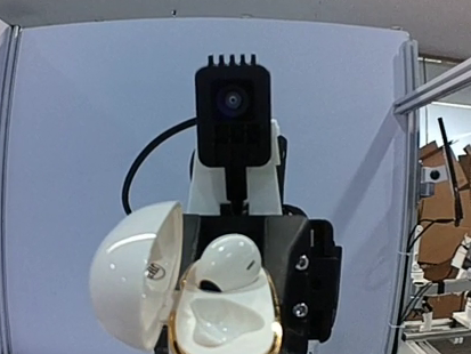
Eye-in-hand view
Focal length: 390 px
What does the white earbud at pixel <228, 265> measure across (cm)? It measures about 1.3 centimetres.
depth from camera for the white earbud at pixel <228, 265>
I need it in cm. The white earbud at pixel <228, 265> sits about 8.7 centimetres away.
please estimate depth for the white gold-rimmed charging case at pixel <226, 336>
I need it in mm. Depth: 71 millimetres.
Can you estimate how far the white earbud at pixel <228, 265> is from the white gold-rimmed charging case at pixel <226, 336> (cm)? About 1.9 centimetres.
